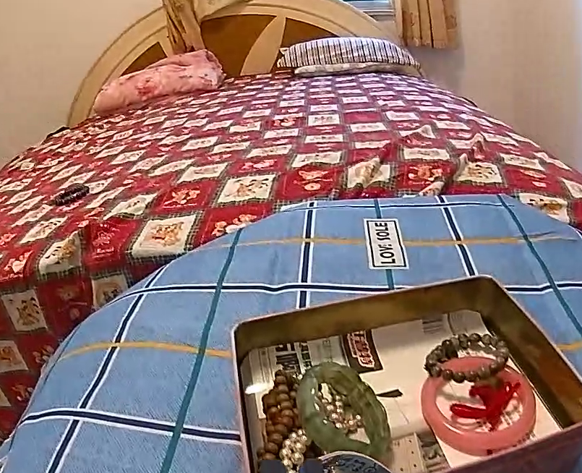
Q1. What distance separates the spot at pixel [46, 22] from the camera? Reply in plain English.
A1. Seen from the camera, the spot at pixel [46, 22] lies at a depth of 2094 mm.

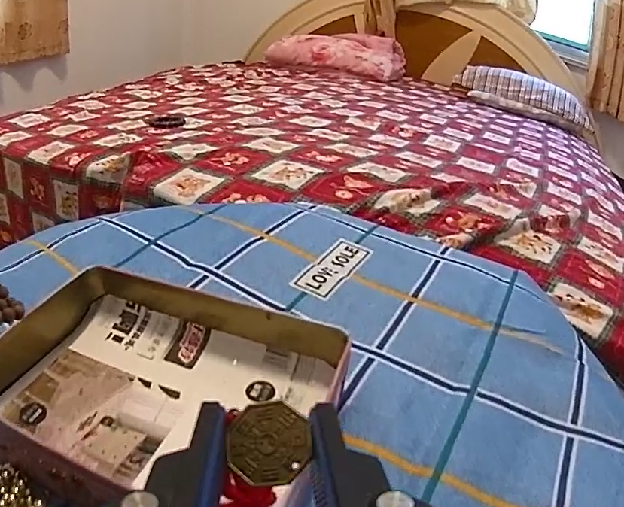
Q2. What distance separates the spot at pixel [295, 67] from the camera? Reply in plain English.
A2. Seen from the camera, the spot at pixel [295, 67] lies at a depth of 1976 mm.

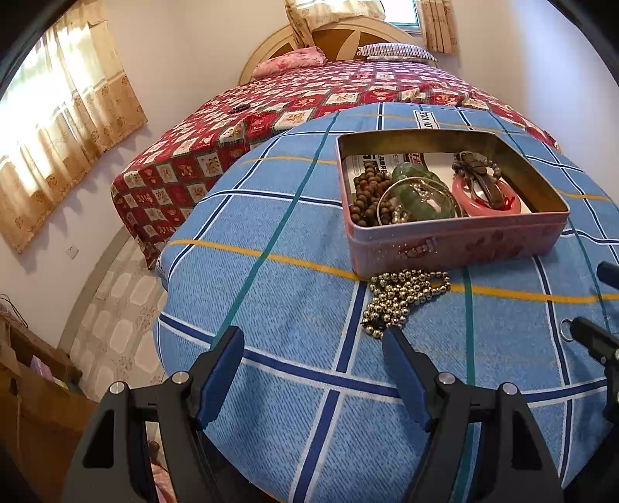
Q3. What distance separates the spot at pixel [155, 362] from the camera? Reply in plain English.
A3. Seen from the camera, the spot at pixel [155, 362] lies at a depth of 796 mm.

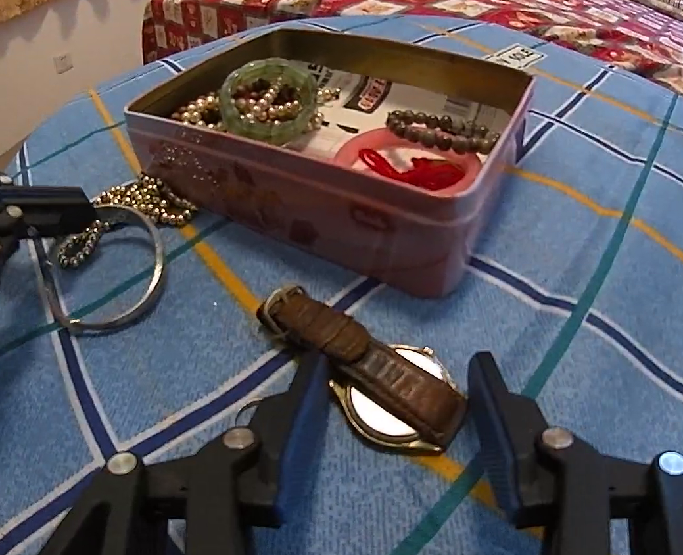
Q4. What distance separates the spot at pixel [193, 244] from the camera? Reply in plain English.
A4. Seen from the camera, the spot at pixel [193, 244] lies at a depth of 180 mm.

